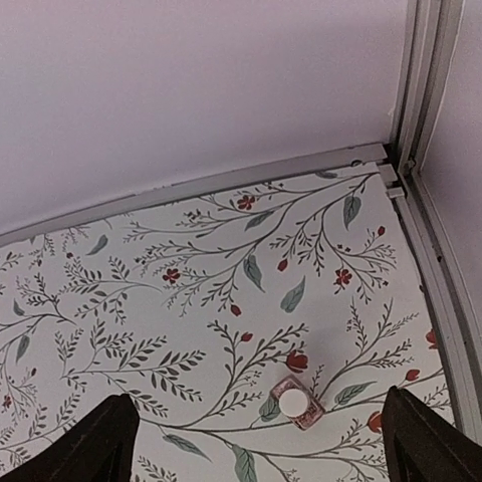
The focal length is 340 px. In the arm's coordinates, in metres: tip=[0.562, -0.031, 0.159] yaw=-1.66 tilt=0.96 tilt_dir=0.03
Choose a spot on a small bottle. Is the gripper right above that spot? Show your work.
Small bottle: at (298, 406)
Spot straight below the gripper: (282, 413)
Offset right in the image ≈ 0.009 m
Offset up in the image ≈ 0.004 m
Image right, in the arm's axes = (cos(yaw), sin(yaw)) = (cos(-1.66), sin(-1.66)) = (-0.089, -0.996)
Image up, in the arm's axes = (-sin(yaw), cos(yaw)) = (0.996, -0.089)
Move = offset right × image right + offset up × image up = 0.009 × (-0.089, -0.996) + 0.004 × (0.996, -0.089) = (0.003, -0.009) m
Target = tip + move = (0.562, -0.031) + (0.003, -0.009) = (0.565, -0.040) m
Distance to move = √(0.003² + (-0.009)²) = 0.009 m
Lined up (within 0.02 m)? 0.009 < 0.02, so yes
